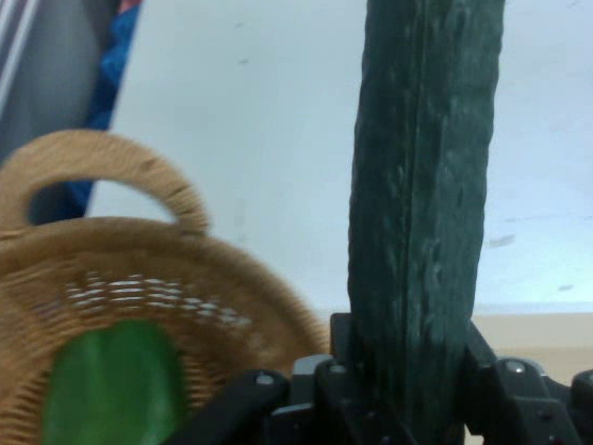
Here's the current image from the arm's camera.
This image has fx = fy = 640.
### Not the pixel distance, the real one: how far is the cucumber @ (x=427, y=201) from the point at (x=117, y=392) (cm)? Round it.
21 cm

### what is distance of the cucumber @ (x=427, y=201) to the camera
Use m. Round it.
0.14 m

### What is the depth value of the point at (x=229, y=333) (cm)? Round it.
34 cm

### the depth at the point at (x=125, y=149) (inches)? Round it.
12 in

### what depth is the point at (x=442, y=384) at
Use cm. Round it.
15 cm

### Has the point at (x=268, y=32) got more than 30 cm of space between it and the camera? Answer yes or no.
Yes

